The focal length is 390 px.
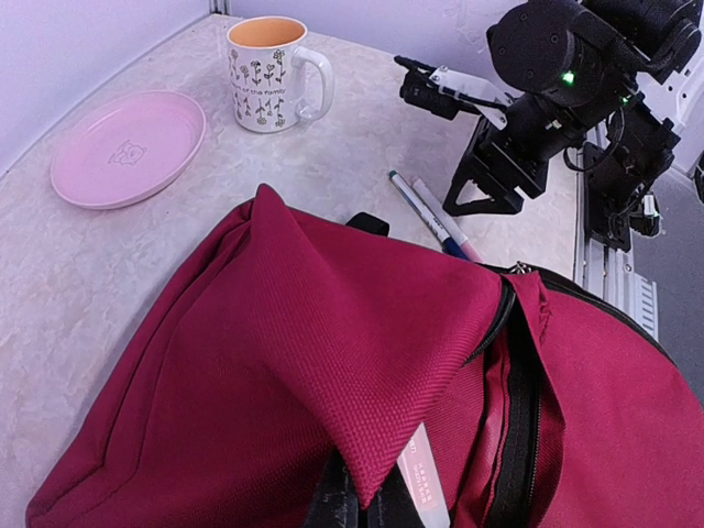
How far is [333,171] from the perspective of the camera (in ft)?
1.366

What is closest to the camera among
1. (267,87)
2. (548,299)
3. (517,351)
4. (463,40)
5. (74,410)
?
(517,351)

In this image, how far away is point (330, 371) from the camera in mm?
93

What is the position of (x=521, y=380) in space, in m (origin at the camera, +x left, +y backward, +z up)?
(-0.079, -0.164, -0.054)

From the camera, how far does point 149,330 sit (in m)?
0.255

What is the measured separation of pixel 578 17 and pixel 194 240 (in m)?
0.357

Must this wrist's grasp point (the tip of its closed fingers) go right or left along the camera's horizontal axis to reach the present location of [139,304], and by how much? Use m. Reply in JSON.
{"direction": "left", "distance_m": 0.192}

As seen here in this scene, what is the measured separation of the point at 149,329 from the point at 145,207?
16.9 cm

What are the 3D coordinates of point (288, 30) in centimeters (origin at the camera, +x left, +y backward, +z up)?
(7.3, -38.2, 26.6)

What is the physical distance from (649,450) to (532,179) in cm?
21.4

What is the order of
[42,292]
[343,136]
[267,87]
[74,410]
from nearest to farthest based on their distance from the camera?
[74,410] → [42,292] → [267,87] → [343,136]

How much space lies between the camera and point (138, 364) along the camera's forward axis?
0.239 m

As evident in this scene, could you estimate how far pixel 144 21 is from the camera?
517 millimetres

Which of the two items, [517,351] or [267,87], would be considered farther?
[267,87]

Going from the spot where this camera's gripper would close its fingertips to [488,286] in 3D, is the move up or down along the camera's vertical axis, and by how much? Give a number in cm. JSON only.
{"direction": "up", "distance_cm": 4.2}

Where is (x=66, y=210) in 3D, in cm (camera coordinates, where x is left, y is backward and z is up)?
(32.3, -35.3, 6.1)

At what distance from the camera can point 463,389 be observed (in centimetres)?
17.1

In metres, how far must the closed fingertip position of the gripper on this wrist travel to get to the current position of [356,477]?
0.025

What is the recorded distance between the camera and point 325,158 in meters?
0.425

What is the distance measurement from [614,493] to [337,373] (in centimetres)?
18.5

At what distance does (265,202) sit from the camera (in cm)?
19.5

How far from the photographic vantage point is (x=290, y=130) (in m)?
0.447

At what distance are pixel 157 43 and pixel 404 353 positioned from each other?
0.736m

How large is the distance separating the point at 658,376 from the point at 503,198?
18.4 cm

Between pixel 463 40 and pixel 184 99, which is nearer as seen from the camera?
pixel 184 99

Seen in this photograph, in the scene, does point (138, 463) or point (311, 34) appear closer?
point (138, 463)

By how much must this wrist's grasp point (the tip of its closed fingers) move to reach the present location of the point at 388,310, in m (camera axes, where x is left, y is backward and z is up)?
(-0.010, -0.031, 0.036)
